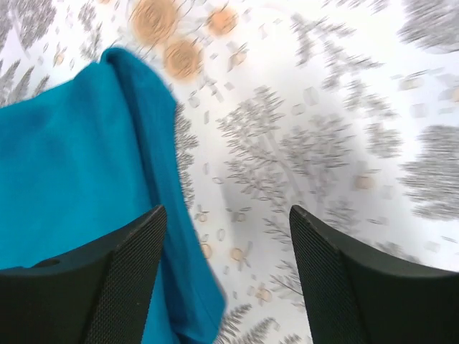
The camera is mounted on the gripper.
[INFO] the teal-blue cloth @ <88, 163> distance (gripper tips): 0.111 meters
